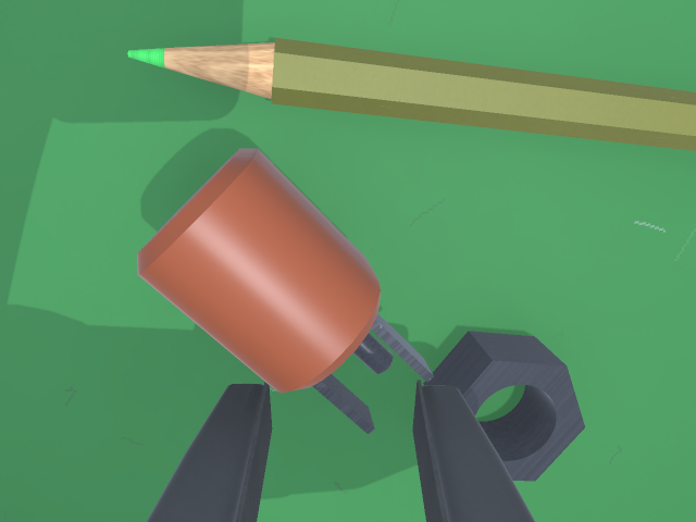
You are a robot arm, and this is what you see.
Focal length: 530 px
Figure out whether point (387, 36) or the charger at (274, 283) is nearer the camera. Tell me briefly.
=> the charger at (274, 283)
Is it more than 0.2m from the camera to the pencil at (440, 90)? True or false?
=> false
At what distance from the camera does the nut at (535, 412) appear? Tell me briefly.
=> I'd estimate 0.111m.
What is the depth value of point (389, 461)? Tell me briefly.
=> I'd estimate 0.118m.
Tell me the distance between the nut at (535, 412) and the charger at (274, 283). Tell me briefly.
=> Estimated: 0.071m.
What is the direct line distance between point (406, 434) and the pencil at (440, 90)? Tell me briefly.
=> It's about 0.072m.
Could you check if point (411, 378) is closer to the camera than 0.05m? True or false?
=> false
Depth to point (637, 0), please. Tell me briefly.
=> Close to 0.096m.
